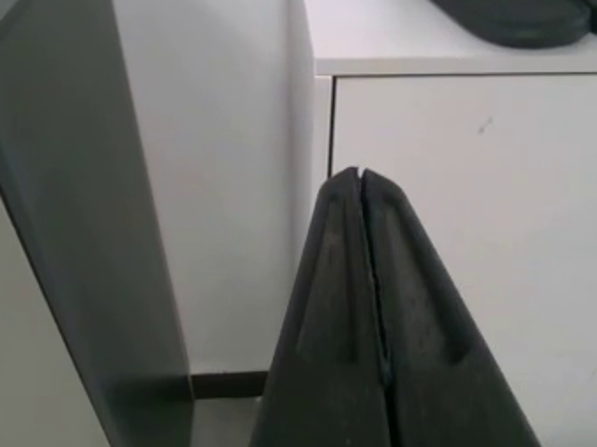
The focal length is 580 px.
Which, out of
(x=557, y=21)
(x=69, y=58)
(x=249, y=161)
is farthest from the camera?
(x=249, y=161)

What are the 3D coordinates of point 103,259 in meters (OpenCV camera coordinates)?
(-0.164, 0.030, 0.487)

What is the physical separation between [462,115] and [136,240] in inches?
15.18

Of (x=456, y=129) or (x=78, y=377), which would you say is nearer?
(x=456, y=129)

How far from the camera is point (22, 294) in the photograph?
39.5cm

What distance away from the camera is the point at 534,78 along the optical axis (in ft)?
0.995

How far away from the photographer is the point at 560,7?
0.995 ft

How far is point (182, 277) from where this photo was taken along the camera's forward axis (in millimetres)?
751

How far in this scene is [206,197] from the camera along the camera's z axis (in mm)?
677

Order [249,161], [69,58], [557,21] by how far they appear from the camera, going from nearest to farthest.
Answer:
[557,21]
[69,58]
[249,161]

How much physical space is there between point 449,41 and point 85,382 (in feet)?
1.230

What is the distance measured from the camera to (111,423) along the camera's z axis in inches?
20.14

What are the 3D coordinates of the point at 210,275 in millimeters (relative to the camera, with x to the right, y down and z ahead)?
(-114, 67, 751)

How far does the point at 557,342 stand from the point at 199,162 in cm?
40.5

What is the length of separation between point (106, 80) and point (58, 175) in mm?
140

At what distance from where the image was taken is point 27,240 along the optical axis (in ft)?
1.195

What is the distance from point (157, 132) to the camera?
0.619 m

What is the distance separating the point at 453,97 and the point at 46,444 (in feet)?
1.497

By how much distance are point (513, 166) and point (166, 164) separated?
0.412 metres

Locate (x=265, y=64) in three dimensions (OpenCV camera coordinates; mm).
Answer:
(-34, -160, 579)

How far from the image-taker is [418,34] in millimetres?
310

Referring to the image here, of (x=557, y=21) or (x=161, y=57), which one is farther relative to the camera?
(x=161, y=57)

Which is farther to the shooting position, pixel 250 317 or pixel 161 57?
pixel 250 317
